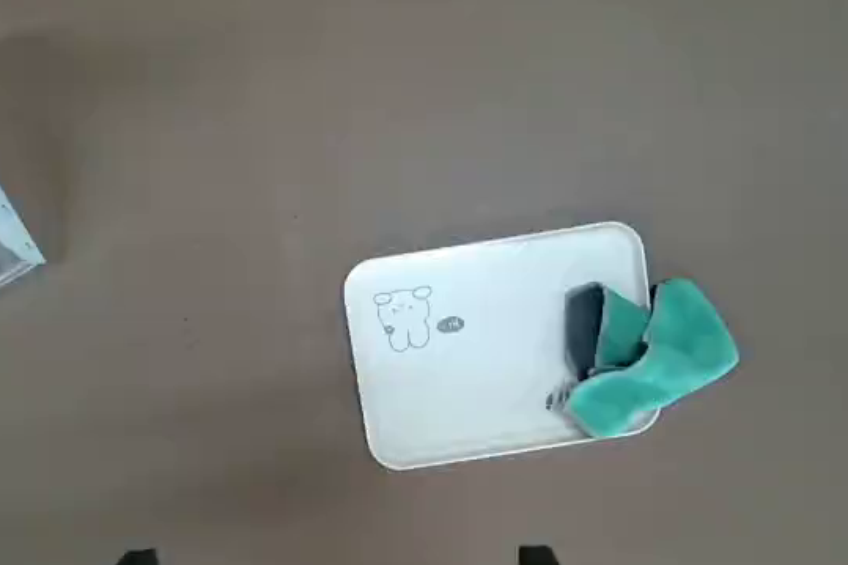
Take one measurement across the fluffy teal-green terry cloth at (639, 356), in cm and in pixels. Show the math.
Physical span ≈ 12.4 cm
Endpoints: (604, 296), (667, 405)
Span in the image = sqrt((667 - 604)^2 + (405 - 296)^2) = 126 px
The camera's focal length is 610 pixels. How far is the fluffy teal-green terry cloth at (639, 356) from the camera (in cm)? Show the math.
Distance = focal length * physical span / span in the image = 610 * 12.4 / 126 = 60.0 cm
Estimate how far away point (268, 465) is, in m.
0.65
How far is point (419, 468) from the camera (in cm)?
64.4
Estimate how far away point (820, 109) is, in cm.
61.2
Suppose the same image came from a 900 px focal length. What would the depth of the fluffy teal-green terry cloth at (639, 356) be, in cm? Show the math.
Distance = focal length * physical span / span in the image = 900 * 12.4 / 126 = 88.6 cm
